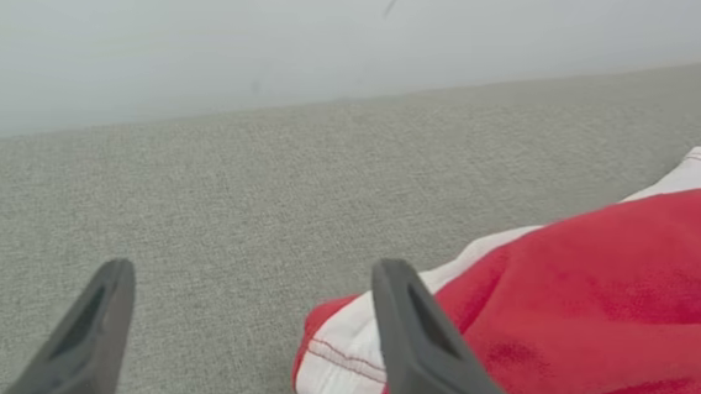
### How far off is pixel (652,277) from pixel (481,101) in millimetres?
245 mm

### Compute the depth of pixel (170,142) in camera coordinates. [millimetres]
337 mm

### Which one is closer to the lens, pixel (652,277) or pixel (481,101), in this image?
pixel (652,277)

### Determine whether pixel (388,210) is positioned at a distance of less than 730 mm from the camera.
yes

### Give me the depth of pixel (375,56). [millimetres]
561 mm

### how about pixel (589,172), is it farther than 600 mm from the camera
no

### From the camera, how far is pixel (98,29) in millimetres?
444 mm

